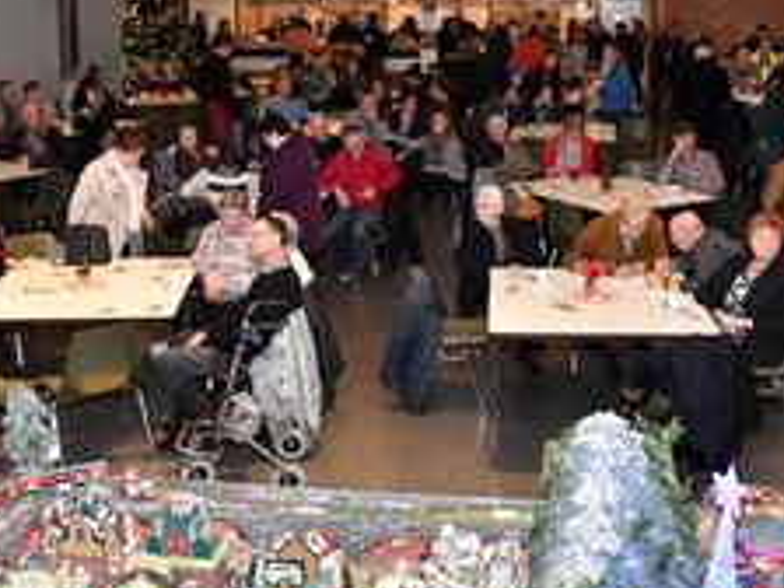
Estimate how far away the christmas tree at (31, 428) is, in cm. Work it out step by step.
Edges: (26, 383), (26, 473)
True size ≈ 32.6 cm
Size in pixels = 473 − 383 = 90 px
Focal length ≈ 1390 px
Depth = focal length × true size / size in pixels = 1390 × 32.6 / 90 = 503.5 cm
